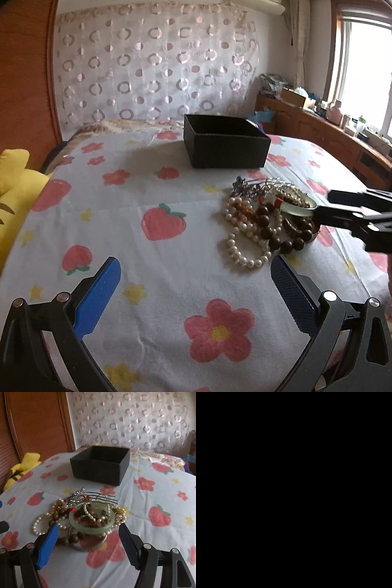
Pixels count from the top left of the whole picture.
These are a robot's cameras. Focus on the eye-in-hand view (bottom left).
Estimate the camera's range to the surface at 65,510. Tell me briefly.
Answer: Close to 17.6 centimetres.
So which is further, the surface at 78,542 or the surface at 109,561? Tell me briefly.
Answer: It's the surface at 78,542.
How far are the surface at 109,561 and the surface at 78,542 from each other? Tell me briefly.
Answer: They're about 5.4 centimetres apart.
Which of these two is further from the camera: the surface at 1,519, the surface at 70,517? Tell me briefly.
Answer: The surface at 1,519 sits farther back.
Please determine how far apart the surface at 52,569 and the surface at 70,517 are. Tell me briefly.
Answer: Close to 8.4 centimetres.
